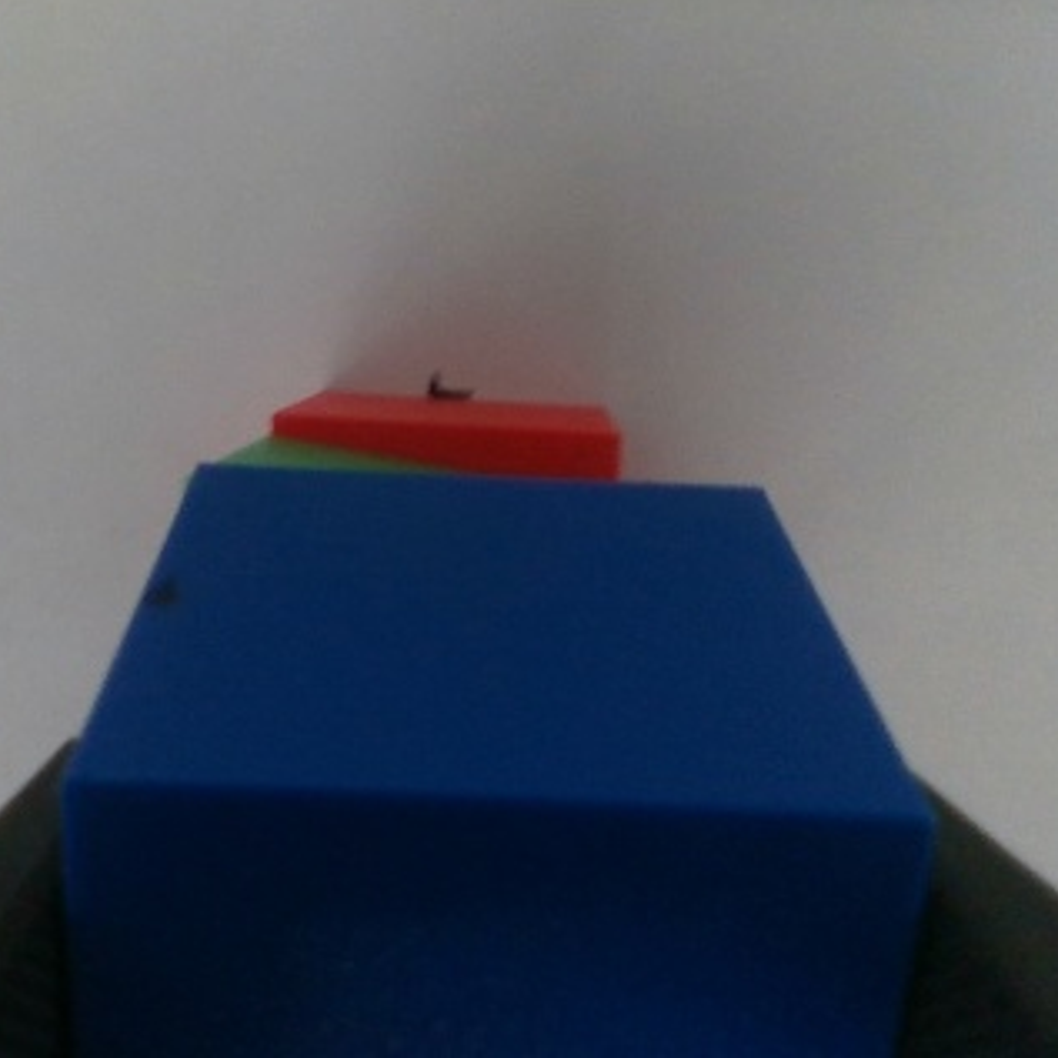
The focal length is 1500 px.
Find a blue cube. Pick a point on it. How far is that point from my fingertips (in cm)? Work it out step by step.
Where the fingertips would meet: at (451, 872), depth ≈ 11.9 cm
Blue cube: at (495, 809), depth ≈ 9.3 cm
Ahead = object depth − fingertip depth = 9.3 − 11.9 = -2.6 cm
Right of the fingertips ≈ 0.1 cm
Down from the fingertips ≈ -1.1 cm
Straight-line distance = √(ahead² + right² + down²) = √((-2.6)² + 0.1² + (-1.1)²) = 2.8 cm
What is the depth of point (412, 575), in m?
0.123
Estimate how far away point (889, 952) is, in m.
0.089
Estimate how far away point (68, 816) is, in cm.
9.2
